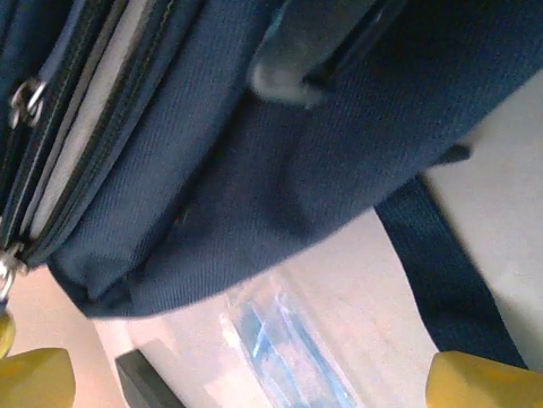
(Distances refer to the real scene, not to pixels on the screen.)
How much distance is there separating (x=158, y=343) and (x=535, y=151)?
382mm

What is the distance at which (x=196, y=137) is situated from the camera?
0.344ft

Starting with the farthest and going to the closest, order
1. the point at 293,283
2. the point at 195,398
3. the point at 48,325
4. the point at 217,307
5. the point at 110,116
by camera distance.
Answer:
the point at 48,325 > the point at 195,398 > the point at 217,307 > the point at 293,283 > the point at 110,116

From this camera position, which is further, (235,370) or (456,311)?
(235,370)

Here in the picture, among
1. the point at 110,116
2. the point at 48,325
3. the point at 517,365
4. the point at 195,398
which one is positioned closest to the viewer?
the point at 110,116

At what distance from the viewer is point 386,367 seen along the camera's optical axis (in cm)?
17.9

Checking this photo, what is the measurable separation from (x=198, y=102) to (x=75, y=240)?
0.055 metres

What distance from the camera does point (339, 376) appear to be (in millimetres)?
206

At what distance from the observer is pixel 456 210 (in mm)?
136

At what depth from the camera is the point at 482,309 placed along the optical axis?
137mm

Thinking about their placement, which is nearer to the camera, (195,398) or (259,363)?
(259,363)

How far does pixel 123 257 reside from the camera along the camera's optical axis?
0.126 metres

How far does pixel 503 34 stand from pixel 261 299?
0.175 m

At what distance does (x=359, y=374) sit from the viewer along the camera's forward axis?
7.65 inches

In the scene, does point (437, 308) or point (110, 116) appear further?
point (437, 308)

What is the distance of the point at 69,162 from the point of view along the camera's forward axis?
0.344 feet

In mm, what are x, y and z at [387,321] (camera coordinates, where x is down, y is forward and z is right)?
(45, 171, 44)

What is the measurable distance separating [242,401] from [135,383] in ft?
0.614

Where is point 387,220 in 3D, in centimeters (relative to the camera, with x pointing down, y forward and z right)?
(0.6, 15.4, 3.9)

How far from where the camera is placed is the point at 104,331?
61.4 cm

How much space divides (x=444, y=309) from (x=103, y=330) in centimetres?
57.6

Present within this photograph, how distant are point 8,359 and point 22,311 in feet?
2.255

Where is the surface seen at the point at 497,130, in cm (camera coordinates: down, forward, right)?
(-1.9, 12.0, 5.9)
